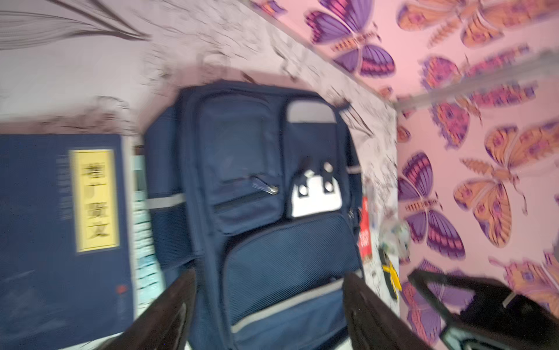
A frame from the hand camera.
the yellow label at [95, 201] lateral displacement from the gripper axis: Left: 16.8 cm.
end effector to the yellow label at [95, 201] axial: 10.0 cm.
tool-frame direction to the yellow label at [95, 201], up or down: Down.
